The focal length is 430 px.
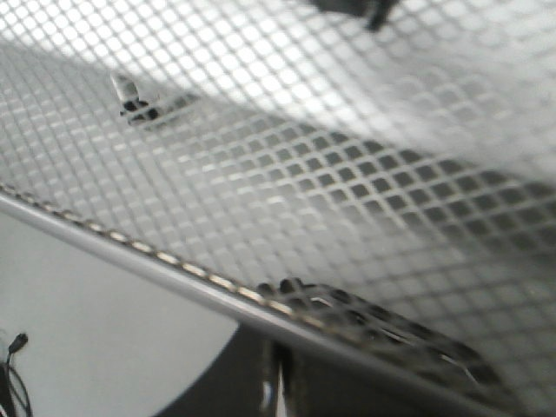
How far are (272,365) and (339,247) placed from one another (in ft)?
0.27

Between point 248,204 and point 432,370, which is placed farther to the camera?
point 248,204

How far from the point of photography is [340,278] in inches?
6.07

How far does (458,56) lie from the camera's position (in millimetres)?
147

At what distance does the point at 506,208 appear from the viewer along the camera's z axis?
142 mm

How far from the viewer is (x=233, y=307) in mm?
95

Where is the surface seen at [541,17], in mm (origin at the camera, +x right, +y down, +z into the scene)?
(85, -58, 138)

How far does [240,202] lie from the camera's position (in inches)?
6.66

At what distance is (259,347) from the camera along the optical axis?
0.266 feet

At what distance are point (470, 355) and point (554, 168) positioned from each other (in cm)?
6.6

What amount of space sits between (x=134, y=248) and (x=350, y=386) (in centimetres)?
6.1

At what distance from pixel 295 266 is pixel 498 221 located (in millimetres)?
71

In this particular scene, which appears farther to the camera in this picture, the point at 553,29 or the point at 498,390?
the point at 553,29

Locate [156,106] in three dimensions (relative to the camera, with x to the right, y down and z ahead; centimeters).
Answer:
(-5.2, -4.0, 18.7)

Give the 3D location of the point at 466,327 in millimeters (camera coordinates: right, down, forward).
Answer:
(62, 42, 139)

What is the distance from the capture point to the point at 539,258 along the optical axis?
0.458ft

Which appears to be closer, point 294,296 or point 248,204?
point 294,296

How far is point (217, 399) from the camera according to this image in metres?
0.07

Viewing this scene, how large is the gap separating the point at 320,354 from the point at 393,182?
91 mm

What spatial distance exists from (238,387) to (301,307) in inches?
1.25

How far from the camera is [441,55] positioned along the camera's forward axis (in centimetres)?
14.9
